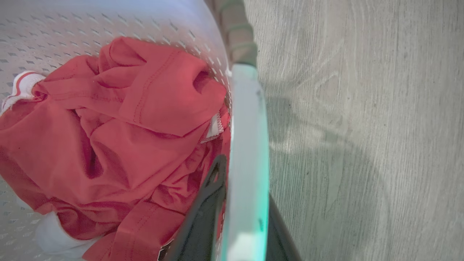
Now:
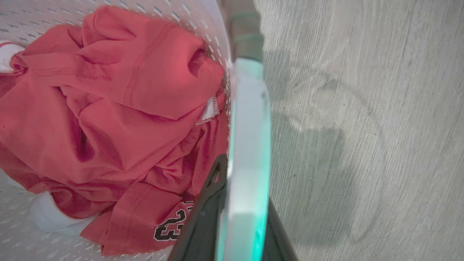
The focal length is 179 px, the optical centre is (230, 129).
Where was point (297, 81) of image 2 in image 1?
[300, 79]
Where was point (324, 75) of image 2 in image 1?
[325, 72]
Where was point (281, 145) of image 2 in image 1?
[291, 141]
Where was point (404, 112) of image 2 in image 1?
[409, 101]
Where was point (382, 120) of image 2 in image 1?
[389, 111]
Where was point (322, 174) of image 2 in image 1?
[337, 170]
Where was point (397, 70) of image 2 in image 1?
[394, 62]
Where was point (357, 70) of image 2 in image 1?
[356, 66]
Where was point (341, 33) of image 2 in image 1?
[335, 35]
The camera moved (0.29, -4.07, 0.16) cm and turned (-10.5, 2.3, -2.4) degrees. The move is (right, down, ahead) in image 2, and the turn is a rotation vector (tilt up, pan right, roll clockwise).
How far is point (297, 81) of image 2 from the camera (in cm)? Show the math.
Match in image 1: (300, 79)
Lens distortion: small
Corrected for the turn = (300, 79) rotated by (10.5, -2.3, 2.4) degrees = (299, 46)
Shift in y = 46 − 81 = -35 px
Pixels from centre = 46 − 129 = -83 px
Depth = (focal length × move down − pixels from centre × move ahead) / shift = (179 × (-4.07) − (-83) × 0.16) / (-35) = (-728.53 − (-13.28)) / (-35) = -715.25 / (-35) = 20.4 cm
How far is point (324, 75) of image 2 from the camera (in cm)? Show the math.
Match in image 1: (325, 72)
Lens distortion: small
Corrected for the turn = (325, 72) rotated by (10.5, -2.3, 2.4) degrees = (326, 39)
Shift in y = 39 − 75 = -36 px
Pixels from centre = 39 − 129 = -90 px
Depth = (focal length × move down − pixels from centre × move ahead) / shift = (179 × (-4.07) − (-90) × 0.16) / (-36) = (-728.53 − (-14.4)) / (-36) = -714.13 / (-36) = 19.8 cm
